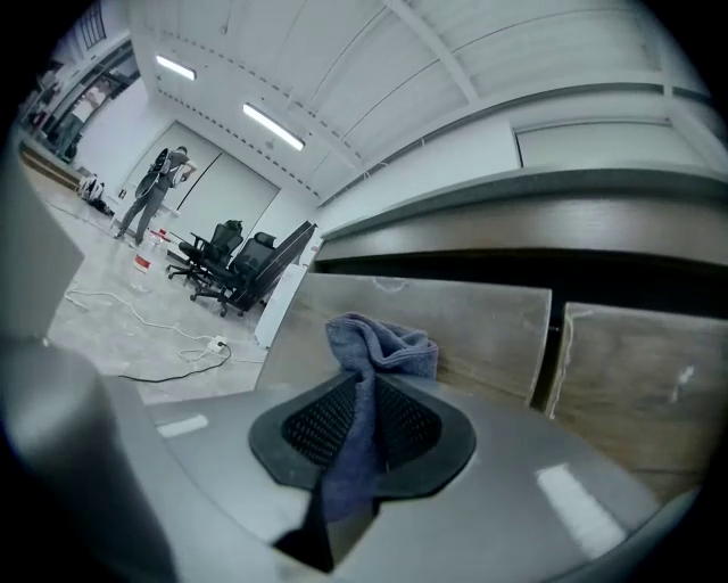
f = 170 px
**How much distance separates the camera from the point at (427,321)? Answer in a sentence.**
Seen from the camera, the point at (427,321) lies at a depth of 11.1 centimetres.

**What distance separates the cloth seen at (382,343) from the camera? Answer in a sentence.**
The distance from the camera to the cloth seen at (382,343) comes out to 10.6 centimetres.

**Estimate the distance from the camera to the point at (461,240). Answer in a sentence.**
The distance between the lens and the point at (461,240) is 11.5 centimetres.

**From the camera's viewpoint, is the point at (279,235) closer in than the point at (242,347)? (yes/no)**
no

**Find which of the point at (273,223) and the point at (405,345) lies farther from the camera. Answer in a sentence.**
Comparing the point at (273,223) with the point at (405,345), the object at greater depth is the point at (273,223).

